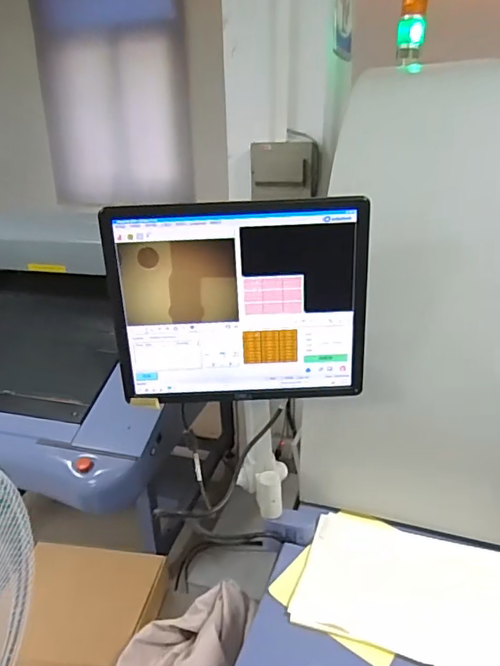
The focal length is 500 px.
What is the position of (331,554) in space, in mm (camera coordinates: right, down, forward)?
(139, 377, 852)

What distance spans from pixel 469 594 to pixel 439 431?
0.832 feet

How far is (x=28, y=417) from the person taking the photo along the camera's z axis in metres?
1.527

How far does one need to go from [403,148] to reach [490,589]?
0.767 meters

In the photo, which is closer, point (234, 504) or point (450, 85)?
point (450, 85)

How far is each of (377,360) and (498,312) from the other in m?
0.212

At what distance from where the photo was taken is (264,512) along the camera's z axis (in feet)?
2.940

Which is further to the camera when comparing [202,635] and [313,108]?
[313,108]

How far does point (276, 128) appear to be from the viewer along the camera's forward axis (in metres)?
1.616

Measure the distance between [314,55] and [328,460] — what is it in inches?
48.32

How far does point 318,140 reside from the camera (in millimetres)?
1595

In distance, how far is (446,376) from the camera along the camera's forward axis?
0.859 m

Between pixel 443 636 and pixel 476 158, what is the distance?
0.760 metres

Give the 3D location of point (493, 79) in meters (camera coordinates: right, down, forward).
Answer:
(0.459, -0.477, 0.941)

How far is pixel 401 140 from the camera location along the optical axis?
0.936 meters

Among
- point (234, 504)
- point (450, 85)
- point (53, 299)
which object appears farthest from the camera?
point (53, 299)

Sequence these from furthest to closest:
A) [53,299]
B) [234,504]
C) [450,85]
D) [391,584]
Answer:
1. [53,299]
2. [234,504]
3. [450,85]
4. [391,584]

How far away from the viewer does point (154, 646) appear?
34.95 inches

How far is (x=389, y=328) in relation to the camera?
899mm

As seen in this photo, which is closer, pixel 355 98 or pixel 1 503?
pixel 1 503

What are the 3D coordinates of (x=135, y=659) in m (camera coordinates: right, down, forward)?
(-0.196, 0.561, 0.860)

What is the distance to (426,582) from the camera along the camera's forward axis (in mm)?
818

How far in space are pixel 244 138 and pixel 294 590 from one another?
1358 mm
